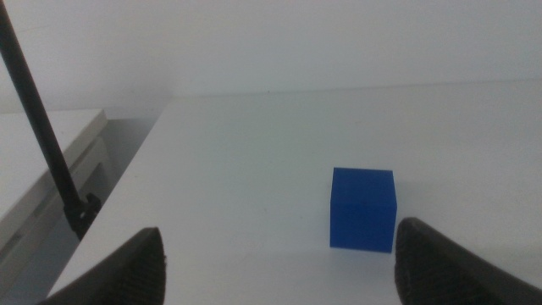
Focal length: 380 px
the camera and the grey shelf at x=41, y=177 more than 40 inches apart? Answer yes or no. No.
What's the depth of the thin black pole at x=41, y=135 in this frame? Close to 16.4 inches.
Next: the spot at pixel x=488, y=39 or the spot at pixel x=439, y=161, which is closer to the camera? The closer one is the spot at pixel x=439, y=161.
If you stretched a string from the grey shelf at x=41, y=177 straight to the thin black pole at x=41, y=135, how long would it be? 3.4 inches
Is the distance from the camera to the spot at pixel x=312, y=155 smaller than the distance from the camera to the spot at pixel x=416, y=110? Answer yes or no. Yes.
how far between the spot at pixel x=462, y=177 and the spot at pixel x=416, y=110 About 6.6 inches, straight-line.
